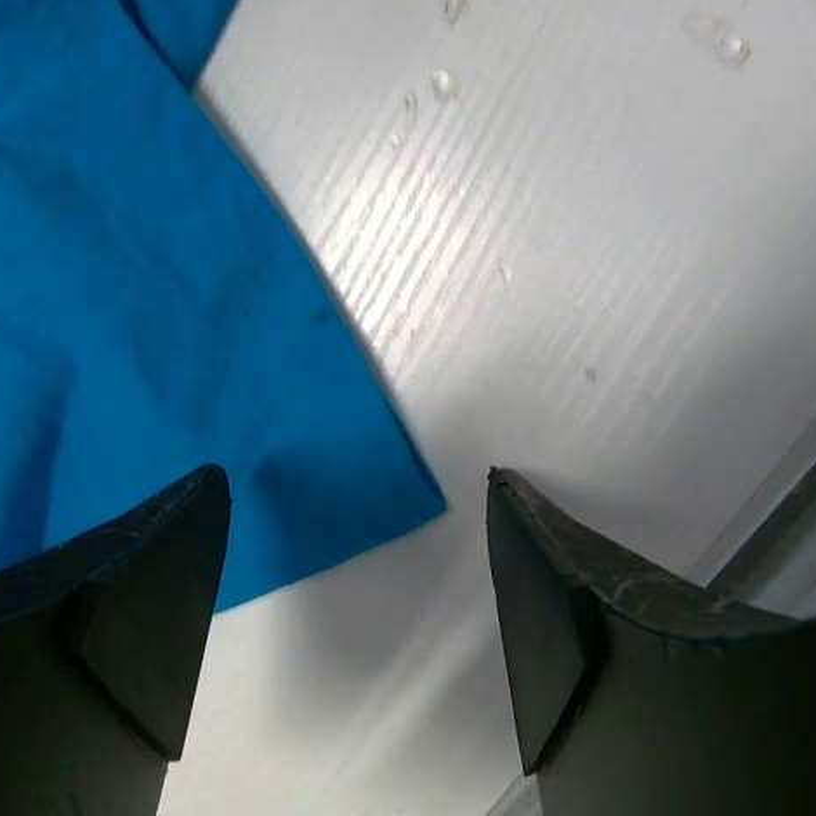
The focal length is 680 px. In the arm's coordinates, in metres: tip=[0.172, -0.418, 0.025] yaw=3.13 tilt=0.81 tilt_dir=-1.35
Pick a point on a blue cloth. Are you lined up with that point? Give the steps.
Blue cloth: pixel (85, 313)
Where the gripper would land, going straight down: (364, 475)
Gap right in the picture: about -0.069 m
Gap up in the picture: about 0.038 m
Picture right, in the arm's axes = (cos(yaw), sin(yaw)) = (cos(3.13), sin(3.13)) = (-1.000, 0.012)
Picture up, in the arm's axes = (-sin(yaw), cos(yaw)) = (-0.012, -1.000)
Move = gap right * picture right + gap up * picture up = -0.069 * (-1.000, 0.012) + 0.038 * (-0.012, -1.000) = (0.069, -0.039) m
New position = tip + move = (0.172, -0.418) + (0.069, -0.039) = (0.241, -0.457) m
Length of the move = sqrt(0.069^2 + (-0.039)^2) = 0.079 m
Lined up (within 0.02 m)? 0.079 >= 0.02, so no
